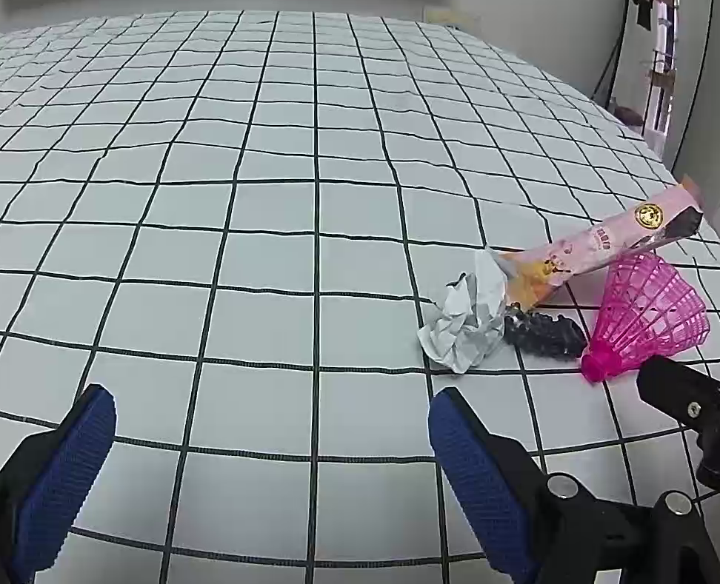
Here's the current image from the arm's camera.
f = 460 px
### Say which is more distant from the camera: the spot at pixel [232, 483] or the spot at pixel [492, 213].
the spot at pixel [492, 213]

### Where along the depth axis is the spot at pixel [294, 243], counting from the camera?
22.3cm

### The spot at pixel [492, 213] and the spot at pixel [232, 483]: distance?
20.4cm

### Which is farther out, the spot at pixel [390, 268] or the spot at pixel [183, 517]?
the spot at pixel [390, 268]

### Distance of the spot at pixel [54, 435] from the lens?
7.6cm

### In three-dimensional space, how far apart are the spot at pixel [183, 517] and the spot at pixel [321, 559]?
4.8cm

